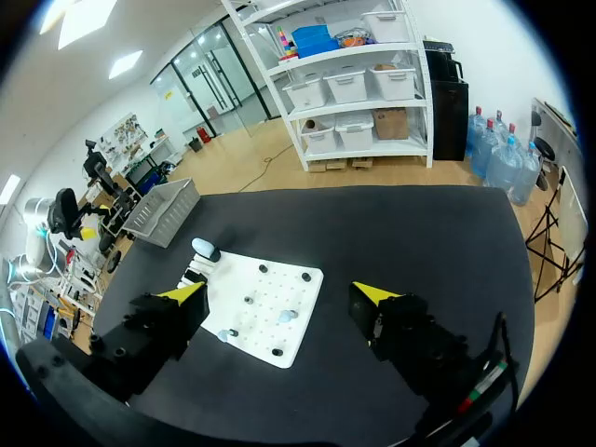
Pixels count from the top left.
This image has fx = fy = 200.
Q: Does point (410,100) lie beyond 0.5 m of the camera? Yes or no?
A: Yes
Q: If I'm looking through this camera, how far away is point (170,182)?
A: 64.9 cm
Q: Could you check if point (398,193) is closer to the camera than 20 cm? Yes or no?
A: No
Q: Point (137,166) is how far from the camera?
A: 296.2 cm
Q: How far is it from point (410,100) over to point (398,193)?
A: 114.1 cm
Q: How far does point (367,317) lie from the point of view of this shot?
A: 8.0 cm
